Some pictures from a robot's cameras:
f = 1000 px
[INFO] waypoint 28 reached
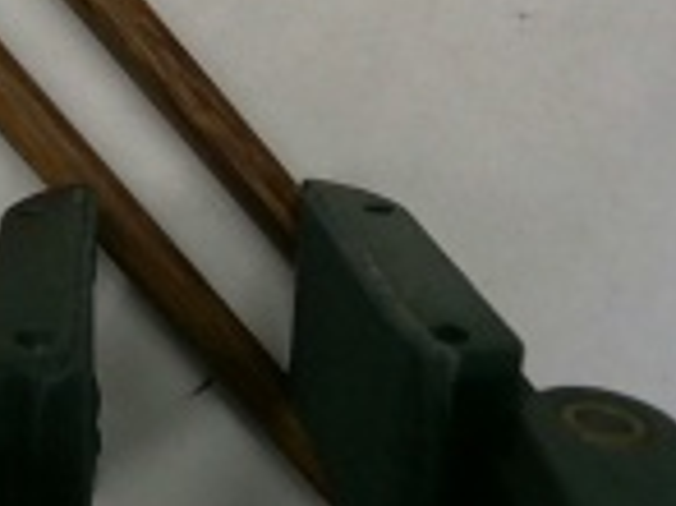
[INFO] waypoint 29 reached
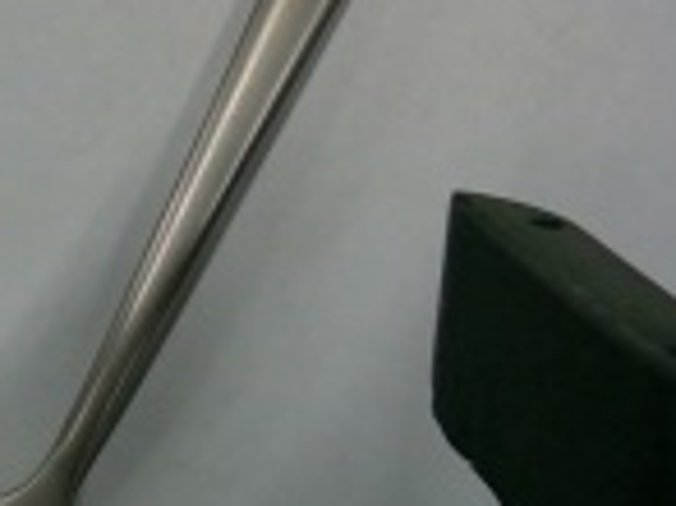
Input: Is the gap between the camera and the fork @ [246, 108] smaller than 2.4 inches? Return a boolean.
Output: false
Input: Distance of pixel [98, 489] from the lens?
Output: 5.2 inches
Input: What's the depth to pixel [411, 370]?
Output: 5.6 inches
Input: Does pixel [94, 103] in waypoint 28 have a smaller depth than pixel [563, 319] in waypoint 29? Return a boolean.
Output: false
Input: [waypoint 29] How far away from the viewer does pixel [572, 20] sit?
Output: 5.9 inches
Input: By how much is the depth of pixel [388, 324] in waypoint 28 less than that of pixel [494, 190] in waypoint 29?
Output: 2.7 inches
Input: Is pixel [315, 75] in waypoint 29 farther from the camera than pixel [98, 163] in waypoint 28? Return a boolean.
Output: true
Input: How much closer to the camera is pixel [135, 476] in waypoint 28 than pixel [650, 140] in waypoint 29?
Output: 1.6 inches
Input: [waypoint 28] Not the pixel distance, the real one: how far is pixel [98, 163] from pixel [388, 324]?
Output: 1.8 inches
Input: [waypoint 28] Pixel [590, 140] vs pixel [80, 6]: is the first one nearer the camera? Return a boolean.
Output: false
